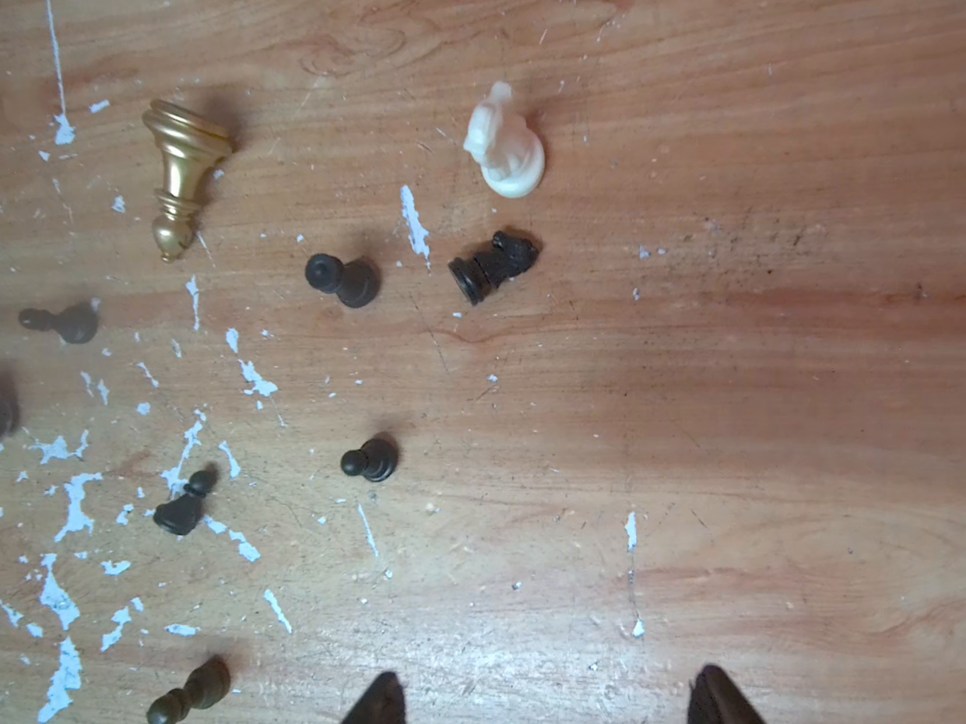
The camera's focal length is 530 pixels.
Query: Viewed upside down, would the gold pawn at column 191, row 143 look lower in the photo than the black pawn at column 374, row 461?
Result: Yes
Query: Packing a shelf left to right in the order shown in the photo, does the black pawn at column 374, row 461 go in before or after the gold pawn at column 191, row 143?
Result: After
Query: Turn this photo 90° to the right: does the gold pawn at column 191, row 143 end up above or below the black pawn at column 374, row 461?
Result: Above
